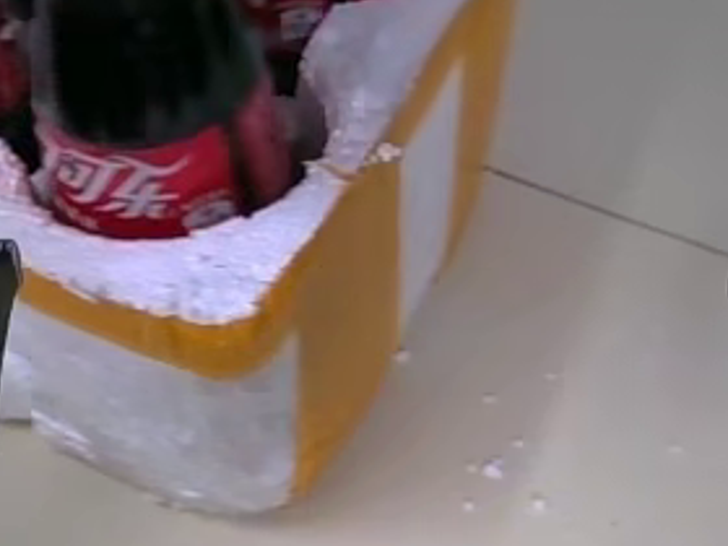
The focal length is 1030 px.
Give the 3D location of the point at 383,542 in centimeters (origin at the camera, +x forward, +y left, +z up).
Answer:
(25.8, -0.4, -6.6)

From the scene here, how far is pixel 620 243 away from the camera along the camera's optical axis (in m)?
0.317

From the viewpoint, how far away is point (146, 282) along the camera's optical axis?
0.577 ft

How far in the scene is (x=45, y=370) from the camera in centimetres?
21.3

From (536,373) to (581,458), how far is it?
2.7cm

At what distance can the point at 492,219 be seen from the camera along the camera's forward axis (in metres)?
0.321

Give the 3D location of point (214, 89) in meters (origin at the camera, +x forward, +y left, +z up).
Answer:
(0.180, 0.027, 0.033)

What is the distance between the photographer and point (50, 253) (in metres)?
0.181

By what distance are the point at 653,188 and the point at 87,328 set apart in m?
0.205

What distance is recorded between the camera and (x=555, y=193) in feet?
1.073

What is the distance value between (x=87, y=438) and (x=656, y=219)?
0.185 meters

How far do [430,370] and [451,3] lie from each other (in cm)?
10.6

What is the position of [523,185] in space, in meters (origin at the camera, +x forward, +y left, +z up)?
(0.329, -0.049, 0.027)

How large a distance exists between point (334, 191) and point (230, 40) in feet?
0.109

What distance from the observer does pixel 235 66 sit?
0.599 feet

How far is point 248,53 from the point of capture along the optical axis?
0.187m

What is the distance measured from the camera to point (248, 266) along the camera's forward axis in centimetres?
17.8

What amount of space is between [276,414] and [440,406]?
0.278 feet
